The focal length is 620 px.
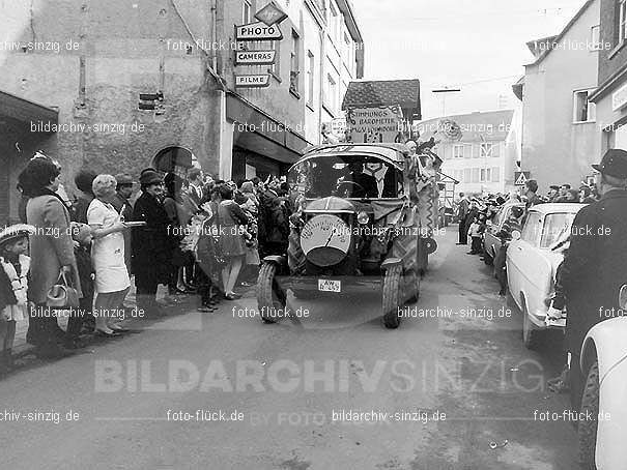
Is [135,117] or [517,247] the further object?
[135,117]

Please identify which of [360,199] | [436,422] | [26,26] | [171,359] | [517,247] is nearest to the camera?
[436,422]

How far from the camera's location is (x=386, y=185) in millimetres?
9067

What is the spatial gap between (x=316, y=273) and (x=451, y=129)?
8.02 m

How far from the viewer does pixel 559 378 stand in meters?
5.36

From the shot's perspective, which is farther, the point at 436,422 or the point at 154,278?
the point at 154,278

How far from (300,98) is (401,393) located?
15943mm

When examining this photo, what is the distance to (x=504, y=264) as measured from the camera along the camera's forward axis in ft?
33.5

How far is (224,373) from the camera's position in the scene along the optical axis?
18.6 feet

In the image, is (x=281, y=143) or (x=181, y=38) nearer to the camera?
(x=181, y=38)

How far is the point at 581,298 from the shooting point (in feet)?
14.2

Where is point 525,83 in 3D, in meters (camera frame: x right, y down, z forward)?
(8.05, -5.75, 23.59)

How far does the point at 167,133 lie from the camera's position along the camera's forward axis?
1288 cm

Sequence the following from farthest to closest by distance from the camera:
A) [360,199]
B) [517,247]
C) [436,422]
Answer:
1. [360,199]
2. [517,247]
3. [436,422]

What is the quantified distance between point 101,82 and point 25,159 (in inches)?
83.9

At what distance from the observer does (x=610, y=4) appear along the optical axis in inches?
470

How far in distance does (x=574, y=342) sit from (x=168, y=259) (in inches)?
216

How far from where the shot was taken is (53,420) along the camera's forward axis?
14.9 feet

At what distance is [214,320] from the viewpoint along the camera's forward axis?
25.8 feet

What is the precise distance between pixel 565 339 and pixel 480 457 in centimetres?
124

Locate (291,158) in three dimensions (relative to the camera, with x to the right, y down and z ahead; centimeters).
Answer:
(-66, -231, 1898)

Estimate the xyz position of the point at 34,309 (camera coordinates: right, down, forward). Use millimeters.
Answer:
(-2653, 705, 5974)

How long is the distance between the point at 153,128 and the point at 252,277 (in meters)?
4.04
